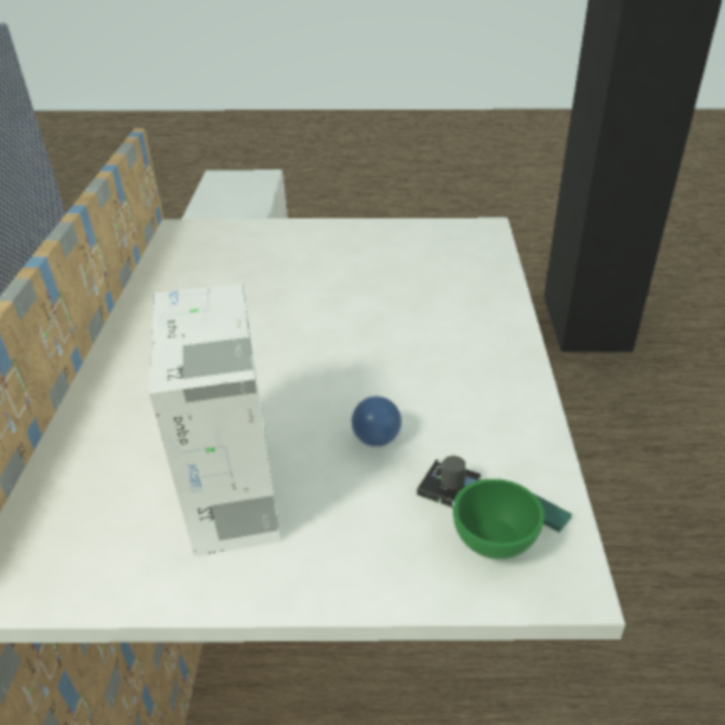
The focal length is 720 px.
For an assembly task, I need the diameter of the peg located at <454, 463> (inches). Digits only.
1
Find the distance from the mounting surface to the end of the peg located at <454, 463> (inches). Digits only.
1
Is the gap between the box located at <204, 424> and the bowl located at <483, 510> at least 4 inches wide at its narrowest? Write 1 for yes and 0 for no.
1
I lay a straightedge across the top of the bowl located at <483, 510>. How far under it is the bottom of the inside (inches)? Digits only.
2
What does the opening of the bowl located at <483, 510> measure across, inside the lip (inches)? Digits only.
4
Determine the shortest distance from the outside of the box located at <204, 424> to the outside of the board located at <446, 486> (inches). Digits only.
7
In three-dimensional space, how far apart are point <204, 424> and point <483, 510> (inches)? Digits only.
13
